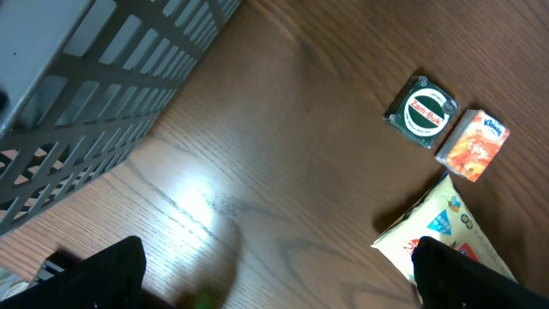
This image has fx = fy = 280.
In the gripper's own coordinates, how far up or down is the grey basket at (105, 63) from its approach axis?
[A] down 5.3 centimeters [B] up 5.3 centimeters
[B]

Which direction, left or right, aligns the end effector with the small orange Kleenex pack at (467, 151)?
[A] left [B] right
[B]

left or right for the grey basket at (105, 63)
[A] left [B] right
[A]

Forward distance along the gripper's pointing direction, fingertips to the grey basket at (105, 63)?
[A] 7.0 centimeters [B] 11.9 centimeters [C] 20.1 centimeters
[A]

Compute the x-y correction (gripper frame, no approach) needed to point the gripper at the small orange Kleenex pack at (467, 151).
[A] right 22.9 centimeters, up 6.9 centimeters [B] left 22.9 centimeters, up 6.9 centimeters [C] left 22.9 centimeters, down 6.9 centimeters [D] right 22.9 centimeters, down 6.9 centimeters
[D]

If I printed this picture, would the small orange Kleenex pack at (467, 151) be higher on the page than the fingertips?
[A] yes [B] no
[A]

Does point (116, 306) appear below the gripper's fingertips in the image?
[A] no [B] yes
[B]

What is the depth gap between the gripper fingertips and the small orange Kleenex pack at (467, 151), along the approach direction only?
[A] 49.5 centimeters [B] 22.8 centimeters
[B]

